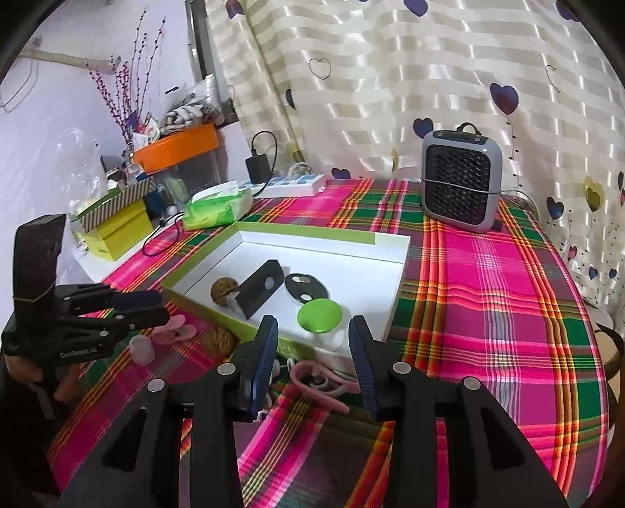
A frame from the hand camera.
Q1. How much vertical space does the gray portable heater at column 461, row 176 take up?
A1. Roughly 12.6 centimeters

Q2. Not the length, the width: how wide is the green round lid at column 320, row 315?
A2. Roughly 3.3 centimeters

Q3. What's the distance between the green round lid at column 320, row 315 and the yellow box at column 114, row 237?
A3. Roughly 53.7 centimeters

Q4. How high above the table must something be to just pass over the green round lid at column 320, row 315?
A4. Roughly 3.2 centimeters

